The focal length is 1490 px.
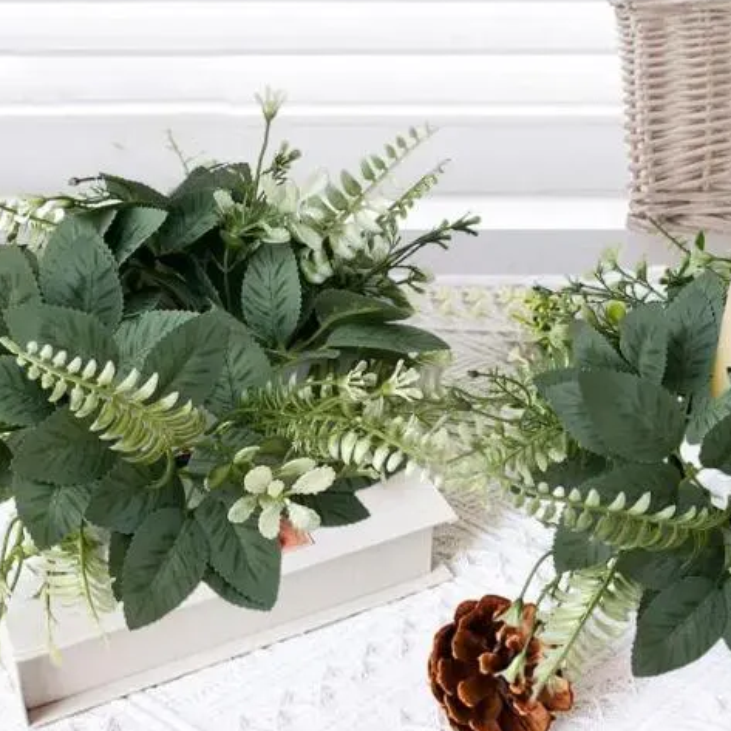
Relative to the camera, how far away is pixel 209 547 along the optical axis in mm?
587

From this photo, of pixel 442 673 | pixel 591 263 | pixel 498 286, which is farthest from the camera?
pixel 591 263

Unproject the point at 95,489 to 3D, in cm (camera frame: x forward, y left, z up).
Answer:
(59, 11, -5)

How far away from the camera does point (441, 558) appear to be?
2.27 ft

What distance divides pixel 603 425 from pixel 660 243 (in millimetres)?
977

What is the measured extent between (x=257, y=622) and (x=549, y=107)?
1.49m

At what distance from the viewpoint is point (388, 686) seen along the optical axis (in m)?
0.60

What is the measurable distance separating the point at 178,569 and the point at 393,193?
132 centimetres

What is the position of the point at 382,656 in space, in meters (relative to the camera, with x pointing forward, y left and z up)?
(0.62, -0.01, -0.12)

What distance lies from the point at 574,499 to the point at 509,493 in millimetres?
91

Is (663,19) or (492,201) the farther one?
(492,201)

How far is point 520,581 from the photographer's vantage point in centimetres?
67

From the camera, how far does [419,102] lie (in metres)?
2.02

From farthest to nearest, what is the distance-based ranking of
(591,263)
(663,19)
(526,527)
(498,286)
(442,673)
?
(591,263)
(663,19)
(498,286)
(526,527)
(442,673)

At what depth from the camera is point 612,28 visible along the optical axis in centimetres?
195

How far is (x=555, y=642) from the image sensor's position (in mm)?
556

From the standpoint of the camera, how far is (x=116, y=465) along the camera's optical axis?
0.60 meters

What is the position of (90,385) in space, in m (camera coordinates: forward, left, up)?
(0.56, 0.10, -0.01)

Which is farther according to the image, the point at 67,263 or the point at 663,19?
the point at 663,19

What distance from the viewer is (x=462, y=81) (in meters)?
1.99

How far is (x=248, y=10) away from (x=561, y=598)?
1.55m

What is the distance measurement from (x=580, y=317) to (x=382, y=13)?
1.34m

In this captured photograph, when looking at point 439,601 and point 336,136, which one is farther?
point 336,136
